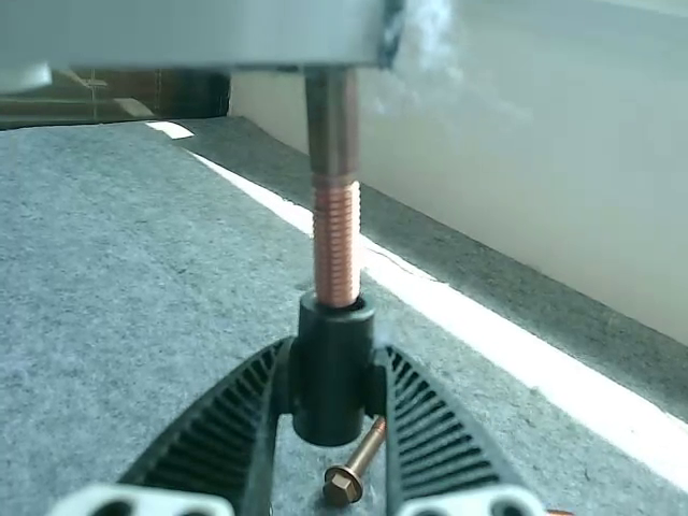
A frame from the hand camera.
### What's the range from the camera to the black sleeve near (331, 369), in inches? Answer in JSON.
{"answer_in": 4.5}

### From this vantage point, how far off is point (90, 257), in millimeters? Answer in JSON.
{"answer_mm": 377}

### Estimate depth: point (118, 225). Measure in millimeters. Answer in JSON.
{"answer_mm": 427}

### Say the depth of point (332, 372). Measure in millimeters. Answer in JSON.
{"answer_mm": 115}

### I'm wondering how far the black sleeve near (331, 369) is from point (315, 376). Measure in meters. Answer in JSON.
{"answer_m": 0.005}

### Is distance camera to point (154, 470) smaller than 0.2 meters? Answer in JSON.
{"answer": true}

